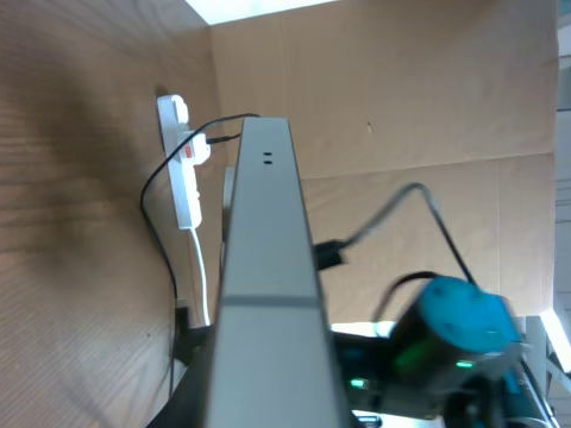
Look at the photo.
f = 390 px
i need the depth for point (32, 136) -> 0.29 m
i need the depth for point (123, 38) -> 0.47 m
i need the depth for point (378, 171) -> 0.98 m
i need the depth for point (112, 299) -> 0.39 m
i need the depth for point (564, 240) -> 2.99 m
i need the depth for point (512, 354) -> 0.24 m
